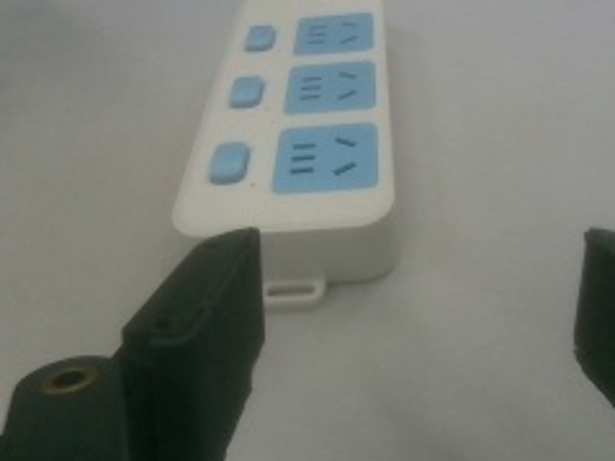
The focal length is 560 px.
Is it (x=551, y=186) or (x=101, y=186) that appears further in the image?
(x=101, y=186)

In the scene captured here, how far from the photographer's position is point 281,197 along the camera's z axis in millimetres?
177

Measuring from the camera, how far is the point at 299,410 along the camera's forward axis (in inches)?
6.36

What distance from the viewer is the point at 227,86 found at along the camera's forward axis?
0.226 m

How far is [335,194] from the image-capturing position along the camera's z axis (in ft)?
0.571

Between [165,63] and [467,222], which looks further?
[165,63]

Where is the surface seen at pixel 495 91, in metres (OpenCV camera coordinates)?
(0.086, -0.064, 0.248)

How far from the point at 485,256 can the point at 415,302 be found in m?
0.031

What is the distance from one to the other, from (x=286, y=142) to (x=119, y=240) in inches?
2.96

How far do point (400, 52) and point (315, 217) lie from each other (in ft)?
0.481

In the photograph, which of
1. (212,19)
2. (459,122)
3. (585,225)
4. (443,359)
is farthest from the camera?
(212,19)

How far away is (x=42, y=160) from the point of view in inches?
10.16

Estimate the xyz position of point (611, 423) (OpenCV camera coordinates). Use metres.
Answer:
(0.082, 0.052, 0.142)

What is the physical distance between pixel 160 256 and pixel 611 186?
6.66 inches

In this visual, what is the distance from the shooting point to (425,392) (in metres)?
0.158

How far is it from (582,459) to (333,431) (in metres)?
0.067

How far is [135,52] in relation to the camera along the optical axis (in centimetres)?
31.3

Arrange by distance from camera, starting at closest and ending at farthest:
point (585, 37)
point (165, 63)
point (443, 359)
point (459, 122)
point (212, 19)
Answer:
point (443, 359) → point (459, 122) → point (585, 37) → point (165, 63) → point (212, 19)

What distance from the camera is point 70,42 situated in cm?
33.0

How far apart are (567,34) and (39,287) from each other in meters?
0.264

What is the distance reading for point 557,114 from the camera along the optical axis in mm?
231

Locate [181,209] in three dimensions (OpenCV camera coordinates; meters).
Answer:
(-0.039, -0.006, 0.182)
